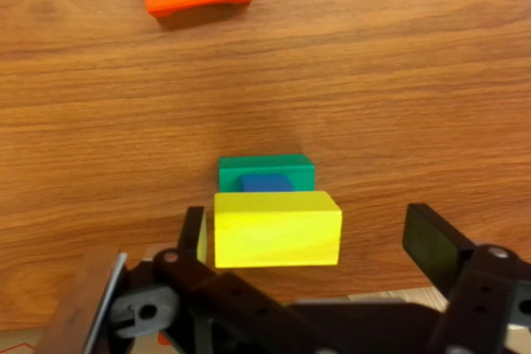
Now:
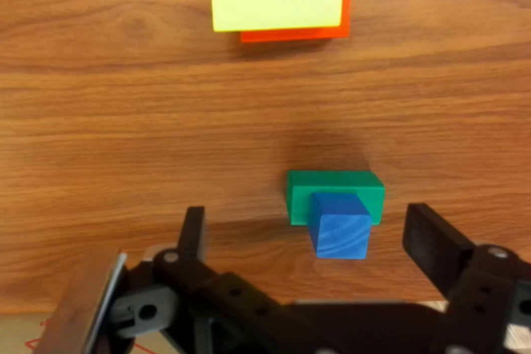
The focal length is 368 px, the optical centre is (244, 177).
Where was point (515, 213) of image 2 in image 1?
[452, 190]
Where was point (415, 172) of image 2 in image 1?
[348, 153]
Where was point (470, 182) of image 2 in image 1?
[404, 160]
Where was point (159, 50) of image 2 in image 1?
[71, 35]
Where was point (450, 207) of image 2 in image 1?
[388, 188]
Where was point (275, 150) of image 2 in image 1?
[203, 136]
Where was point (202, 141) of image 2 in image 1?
[125, 130]
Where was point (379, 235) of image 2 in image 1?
hidden
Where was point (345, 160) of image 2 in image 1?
[277, 144]
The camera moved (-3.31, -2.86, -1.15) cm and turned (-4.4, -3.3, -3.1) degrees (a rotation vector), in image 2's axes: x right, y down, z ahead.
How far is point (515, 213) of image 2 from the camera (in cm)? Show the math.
Match in image 1: (452, 190)
Lens distortion: small
Without the rotation = (452, 190) rotated by (4.4, 3.3, 3.1) degrees = (480, 174)
Disparity in y = 174 − 213 = -39 px
Pixels from centre = 174 − 177 = -3 px
Depth = (focal length × move down − pixels from centre × move ahead) ÷ disparity = (368 × (-2.86) − (-3) × (-1.15)) ÷ (-39) = (-1052.48 − 3.45) ÷ (-39) = -1055.93 ÷ (-39) = 27.1 cm
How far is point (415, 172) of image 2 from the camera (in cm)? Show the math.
Match in image 1: (348, 153)
Lens distortion: small
Without the rotation = (348, 153) rotated by (4.4, 3.3, 3.1) degrees = (374, 130)
Disparity in y = 130 − 172 = -42 px
Pixels from centre = 130 − 177 = -47 px
Depth = (focal length × move down − pixels from centre × move ahead) ÷ disparity = (368 × (-2.86) − (-47) × (-1.15)) ÷ (-42) = (-1052.48 − 54.05) ÷ (-42) = -1106.53 ÷ (-42) = 26.3 cm
